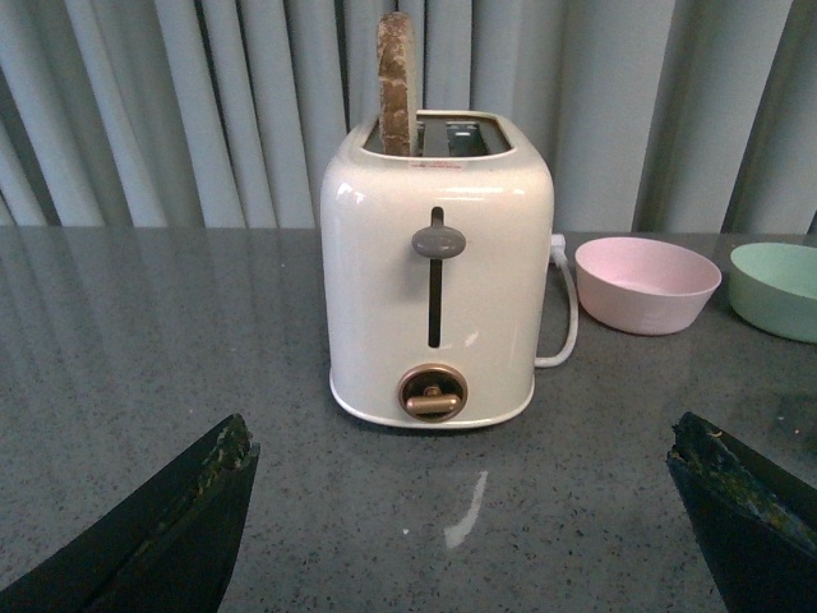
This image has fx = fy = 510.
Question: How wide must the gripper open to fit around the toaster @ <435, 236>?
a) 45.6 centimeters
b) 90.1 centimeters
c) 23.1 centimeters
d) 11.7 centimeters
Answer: d

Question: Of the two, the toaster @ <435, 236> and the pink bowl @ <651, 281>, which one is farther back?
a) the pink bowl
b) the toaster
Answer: a

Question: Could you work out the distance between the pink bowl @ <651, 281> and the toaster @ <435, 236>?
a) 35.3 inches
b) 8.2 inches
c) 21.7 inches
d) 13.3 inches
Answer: d

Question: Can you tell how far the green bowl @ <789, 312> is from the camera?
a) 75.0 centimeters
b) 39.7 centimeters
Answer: b

